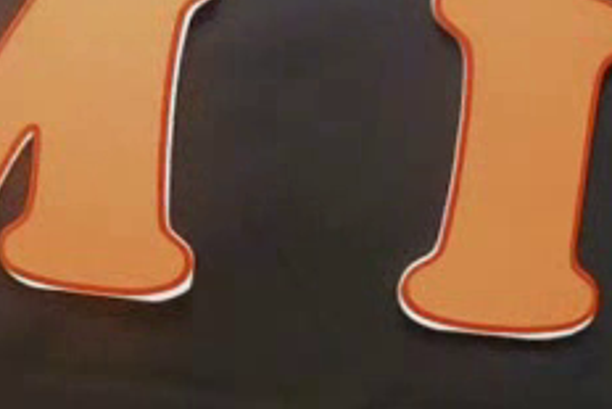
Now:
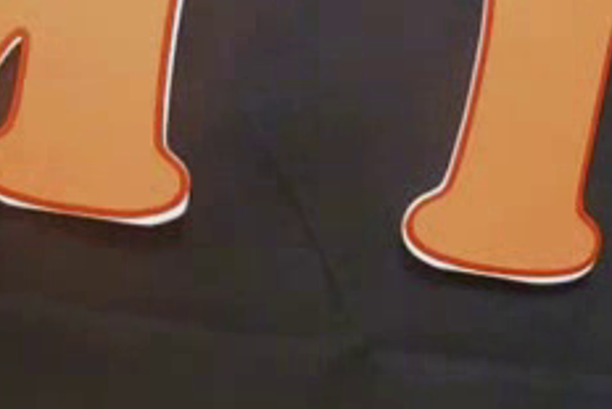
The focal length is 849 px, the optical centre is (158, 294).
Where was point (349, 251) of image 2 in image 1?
[349, 317]
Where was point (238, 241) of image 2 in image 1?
[243, 311]
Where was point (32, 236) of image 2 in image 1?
[56, 313]
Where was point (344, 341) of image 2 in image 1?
[350, 401]
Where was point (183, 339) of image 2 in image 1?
[198, 403]
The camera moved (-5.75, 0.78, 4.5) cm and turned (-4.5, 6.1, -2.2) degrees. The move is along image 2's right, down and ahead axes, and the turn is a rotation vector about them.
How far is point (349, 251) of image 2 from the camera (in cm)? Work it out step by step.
Match in image 1: (349, 317)
Lens distortion: small
With the camera's turn undone = (349, 317) rotated by (4.5, -6.1, 2.2) degrees = (256, 256)
Disparity in x = 256 - 349 = -93 px
Pixels from centre = 256 - 158 = 98 px
Depth = (focal length * move right - pixels from centre * move ahead) / disparity = (849 * (-5.75) - 98 * 4.5) / (-93) = (-4881.75 - 441) / (-93) = -5322.75 / (-93) = 57.2 cm
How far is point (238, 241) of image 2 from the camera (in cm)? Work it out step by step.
Match in image 1: (243, 311)
Lens distortion: too large to triangulate
Depth: about 57.5 cm
